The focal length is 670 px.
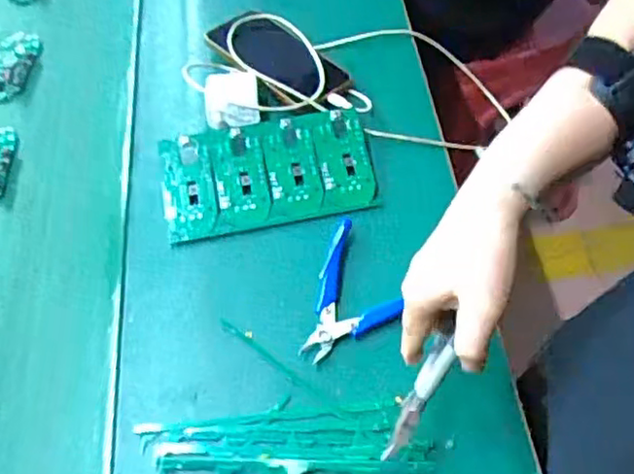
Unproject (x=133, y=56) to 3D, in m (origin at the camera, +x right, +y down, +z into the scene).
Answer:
(-0.193, -0.190, 0.702)

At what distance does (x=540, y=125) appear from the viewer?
376mm

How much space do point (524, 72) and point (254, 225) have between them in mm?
732

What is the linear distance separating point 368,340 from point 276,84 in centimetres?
26.9

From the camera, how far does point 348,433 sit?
1.569ft

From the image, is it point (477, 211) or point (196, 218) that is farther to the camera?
point (196, 218)

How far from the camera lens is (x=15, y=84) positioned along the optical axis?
0.686 meters

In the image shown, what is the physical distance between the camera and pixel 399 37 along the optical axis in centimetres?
71.4

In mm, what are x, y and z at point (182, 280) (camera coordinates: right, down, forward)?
(-113, 36, 557)

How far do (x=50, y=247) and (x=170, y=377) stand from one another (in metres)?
0.177

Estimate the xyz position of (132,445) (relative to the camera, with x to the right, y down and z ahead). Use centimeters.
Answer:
(-13.3, 15.0, 47.9)

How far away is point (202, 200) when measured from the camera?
0.587 meters

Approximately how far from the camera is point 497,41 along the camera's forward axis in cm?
105.3

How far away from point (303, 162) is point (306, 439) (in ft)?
0.820

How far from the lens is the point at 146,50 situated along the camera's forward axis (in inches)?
28.12

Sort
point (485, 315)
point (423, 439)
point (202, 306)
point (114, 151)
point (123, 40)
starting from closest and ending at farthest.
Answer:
point (485, 315)
point (423, 439)
point (202, 306)
point (114, 151)
point (123, 40)

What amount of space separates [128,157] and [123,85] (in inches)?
3.73

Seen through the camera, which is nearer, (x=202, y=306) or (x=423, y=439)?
(x=423, y=439)

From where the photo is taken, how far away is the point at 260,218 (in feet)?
1.912

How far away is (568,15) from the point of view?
1030mm

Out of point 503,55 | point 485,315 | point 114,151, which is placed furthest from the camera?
point 503,55

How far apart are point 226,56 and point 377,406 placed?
38.5 cm
